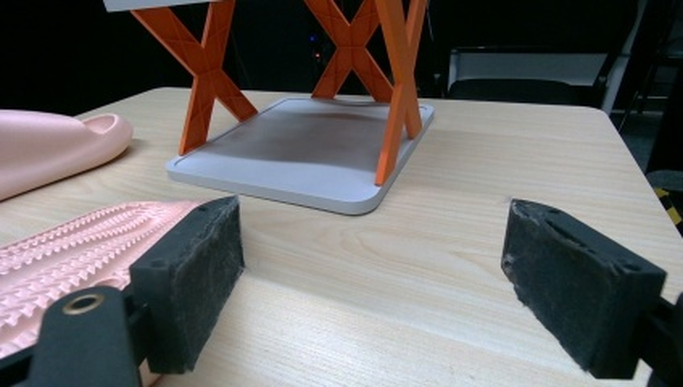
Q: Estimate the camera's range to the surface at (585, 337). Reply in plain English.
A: The distance between the lens and the surface at (585, 337) is 70 mm.
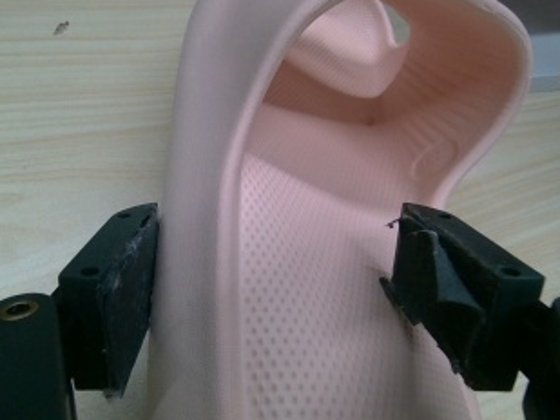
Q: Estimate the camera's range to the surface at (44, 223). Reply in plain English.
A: The distance between the lens and the surface at (44, 223) is 140 mm.
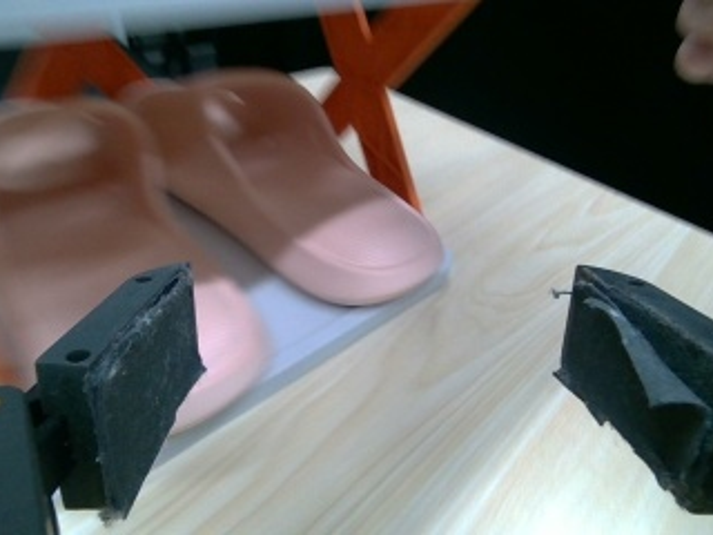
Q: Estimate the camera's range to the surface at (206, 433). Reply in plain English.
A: The distance between the lens and the surface at (206, 433) is 202 mm.
